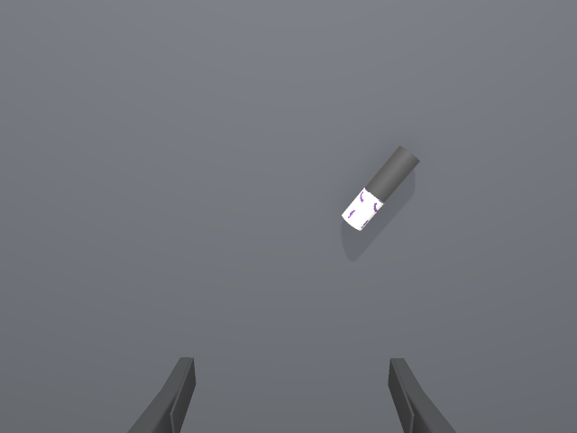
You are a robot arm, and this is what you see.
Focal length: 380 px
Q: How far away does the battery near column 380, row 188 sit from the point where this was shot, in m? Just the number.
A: 0.266
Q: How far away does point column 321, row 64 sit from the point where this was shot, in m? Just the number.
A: 0.257
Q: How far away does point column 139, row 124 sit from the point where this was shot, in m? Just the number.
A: 0.270
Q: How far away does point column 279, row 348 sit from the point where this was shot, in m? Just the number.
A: 0.333
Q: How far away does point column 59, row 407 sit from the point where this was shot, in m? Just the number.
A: 0.356
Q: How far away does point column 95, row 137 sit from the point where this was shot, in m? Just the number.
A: 0.273
